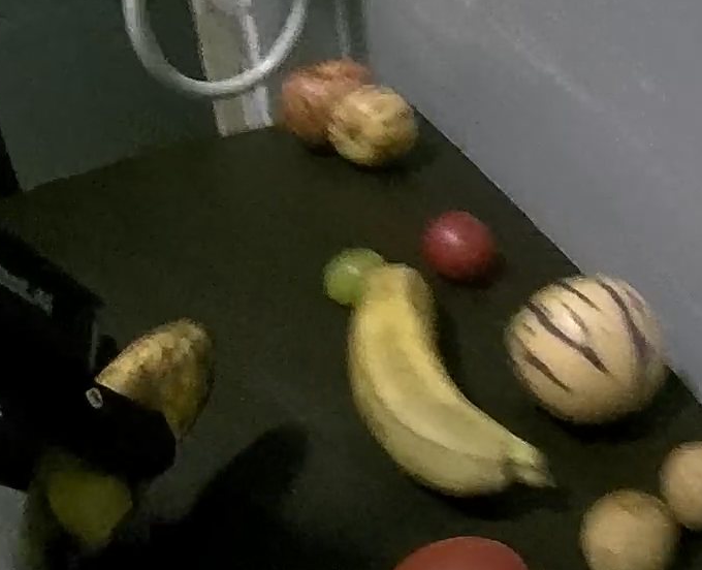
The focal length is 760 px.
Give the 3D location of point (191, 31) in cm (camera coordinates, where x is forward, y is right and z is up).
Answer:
(116.8, -25.8, 40.4)

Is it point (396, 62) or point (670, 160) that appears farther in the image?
point (396, 62)

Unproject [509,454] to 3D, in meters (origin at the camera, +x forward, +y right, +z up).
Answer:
(0.223, 0.047, -0.050)

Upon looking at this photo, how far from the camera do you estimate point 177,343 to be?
0.778ft

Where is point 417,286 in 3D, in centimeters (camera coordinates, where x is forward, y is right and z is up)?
(30.4, 2.6, -0.1)

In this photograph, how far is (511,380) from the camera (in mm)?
292

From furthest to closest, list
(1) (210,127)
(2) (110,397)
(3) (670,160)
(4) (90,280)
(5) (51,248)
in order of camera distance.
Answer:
1. (1) (210,127)
2. (5) (51,248)
3. (4) (90,280)
4. (3) (670,160)
5. (2) (110,397)

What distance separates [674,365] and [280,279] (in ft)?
0.636

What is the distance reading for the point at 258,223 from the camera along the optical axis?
0.446m

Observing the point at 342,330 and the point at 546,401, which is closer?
the point at 546,401

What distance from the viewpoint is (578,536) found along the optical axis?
222mm

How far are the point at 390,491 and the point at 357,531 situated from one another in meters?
0.020

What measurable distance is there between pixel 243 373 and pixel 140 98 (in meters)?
0.973

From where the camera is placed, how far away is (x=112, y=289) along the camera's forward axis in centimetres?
41.0

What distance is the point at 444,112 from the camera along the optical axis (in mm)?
525

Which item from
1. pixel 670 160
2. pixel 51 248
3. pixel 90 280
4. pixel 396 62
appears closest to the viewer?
pixel 670 160

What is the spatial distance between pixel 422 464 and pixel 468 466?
1.5cm

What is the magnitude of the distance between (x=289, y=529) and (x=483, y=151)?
28.6 cm

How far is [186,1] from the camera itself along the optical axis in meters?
1.143

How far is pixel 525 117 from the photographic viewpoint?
0.387 metres

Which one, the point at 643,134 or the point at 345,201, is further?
the point at 345,201

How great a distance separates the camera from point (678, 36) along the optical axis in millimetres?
238

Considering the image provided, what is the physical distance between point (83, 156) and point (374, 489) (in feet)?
3.565
